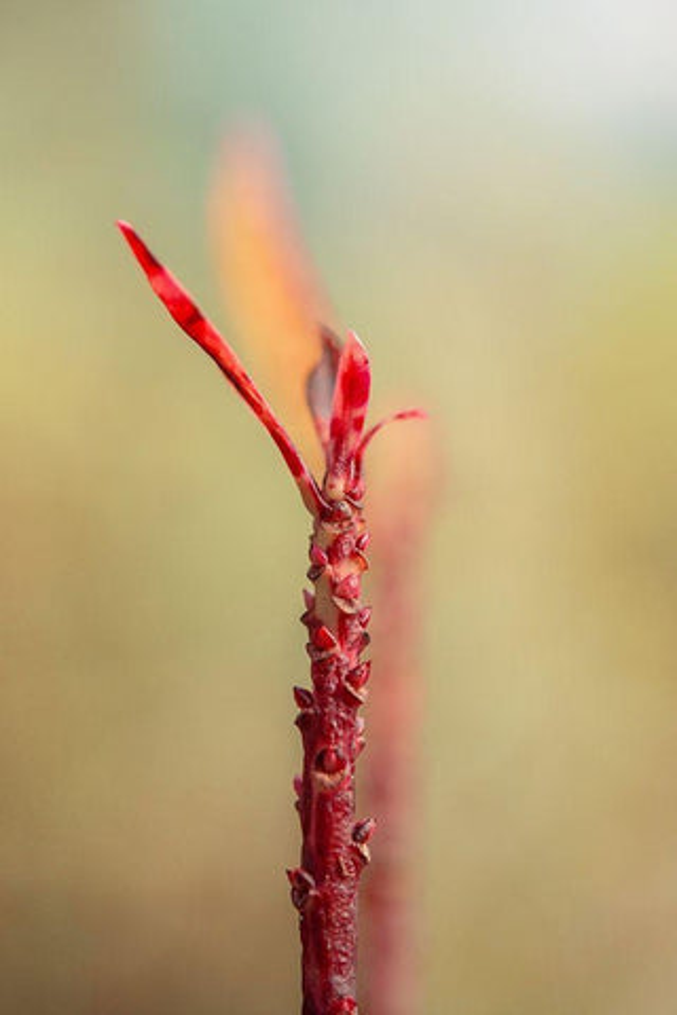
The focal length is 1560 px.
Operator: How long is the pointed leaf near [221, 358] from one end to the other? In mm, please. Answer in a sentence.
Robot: That's around 20 millimeters.
